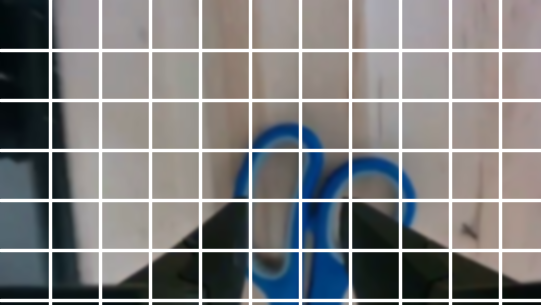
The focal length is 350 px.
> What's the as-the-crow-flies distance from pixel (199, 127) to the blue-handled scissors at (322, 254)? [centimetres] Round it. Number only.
8
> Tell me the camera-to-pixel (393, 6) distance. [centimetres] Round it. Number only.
14
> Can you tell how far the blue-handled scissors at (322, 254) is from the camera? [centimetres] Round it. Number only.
14
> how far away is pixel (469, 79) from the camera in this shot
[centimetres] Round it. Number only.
14
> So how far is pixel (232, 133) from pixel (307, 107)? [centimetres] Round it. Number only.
3
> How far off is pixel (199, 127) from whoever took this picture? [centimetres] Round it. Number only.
15
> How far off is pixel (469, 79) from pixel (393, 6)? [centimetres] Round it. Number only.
4
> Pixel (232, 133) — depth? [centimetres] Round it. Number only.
15
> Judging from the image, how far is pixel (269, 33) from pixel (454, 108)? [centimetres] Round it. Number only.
8
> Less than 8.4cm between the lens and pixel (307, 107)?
No.
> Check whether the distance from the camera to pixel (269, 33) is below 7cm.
No.
